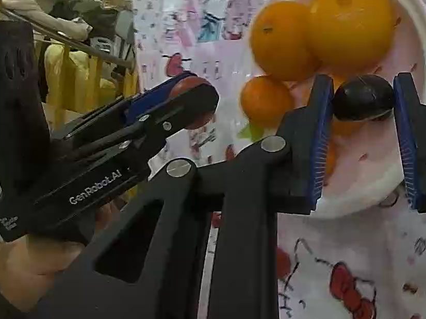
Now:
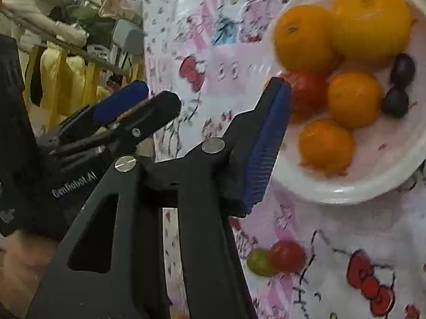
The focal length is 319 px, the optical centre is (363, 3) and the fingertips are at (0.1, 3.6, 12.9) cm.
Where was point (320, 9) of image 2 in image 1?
[298, 6]
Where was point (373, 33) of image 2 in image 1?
[350, 34]
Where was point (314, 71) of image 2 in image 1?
[291, 73]
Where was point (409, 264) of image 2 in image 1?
[390, 282]
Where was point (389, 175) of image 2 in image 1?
[370, 189]
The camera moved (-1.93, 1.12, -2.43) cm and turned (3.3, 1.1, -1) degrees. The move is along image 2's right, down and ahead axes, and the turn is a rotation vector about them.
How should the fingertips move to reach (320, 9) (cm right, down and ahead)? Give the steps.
Same point in image 1: (298, 6)
Lens distortion: small
Corrected for the turn = (298, 6) rotated by (-3.3, -1.1, 1) degrees = (291, 23)
Shift in x = 291 - 320 = -29 px
Pixels from centre = 291 - 363 = -72 px
Depth = (focal length · move right - pixels from centre · move ahead) / shift = (319 · (-1.93) - (-72) · (-2.43)) / (-29) = (-615.67 - 174.96) / (-29) = -790.63 / (-29) = 27.3 cm
Right of the camera = (x - centre x) · depth / focal length = (320 - 363) · 27.3 / 319 = -3.7 cm
Down from the camera = (y - centre y) · depth / focal length = (9 - 3) · 27.3 / 319 = 0.5 cm
From the fingertips = (right, down, depth) - fingertips = (-3.7, 0.5, 27.3) - (0.1, 3.6, 12.9) = (-3.8, -3.1, 14.4) cm
Between the fingers? no
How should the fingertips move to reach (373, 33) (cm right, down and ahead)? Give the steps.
Same point in image 1: (350, 34)
Lens distortion: small
Corrected for the turn = (350, 34) rotated by (-3.3, -1.1, 1) degrees = (343, 52)
Shift in x = 343 - 373 = -30 px
Pixels from centre = 343 - 363 = -20 px
Depth = (focal length · move right - pixels from centre · move ahead) / shift = (319 · (-1.93) - (-20) · (-2.43)) / (-30) = (-615.67 - 48.6) / (-30) = -664.27 / (-30) = 22.1 cm
Right of the camera = (x - centre x) · depth / focal length = (373 - 363) · 22.1 / 319 = 0.7 cm
Down from the camera = (y - centre y) · depth / focal length = (33 - 3) · 22.1 / 319 = 2.1 cm
From the fingertips = (right, down, depth) - fingertips = (0.7, 2.1, 22.1) - (0.1, 3.6, 12.9) = (0.6, -1.5, 9.2) cm
Between the fingers? no
